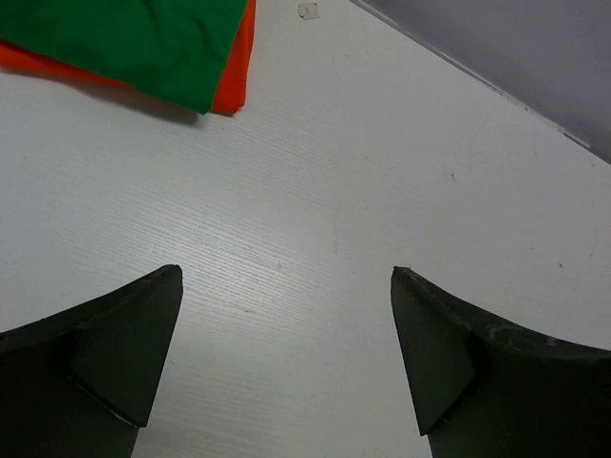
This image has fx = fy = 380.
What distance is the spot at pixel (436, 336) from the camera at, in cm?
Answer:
10 centimetres
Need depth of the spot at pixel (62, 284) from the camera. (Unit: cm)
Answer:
29 centimetres
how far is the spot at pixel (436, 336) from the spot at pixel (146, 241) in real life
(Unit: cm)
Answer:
27 centimetres
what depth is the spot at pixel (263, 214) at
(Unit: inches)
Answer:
14 inches
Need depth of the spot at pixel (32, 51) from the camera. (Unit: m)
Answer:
0.29 metres
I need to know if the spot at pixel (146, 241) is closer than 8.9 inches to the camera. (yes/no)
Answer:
no
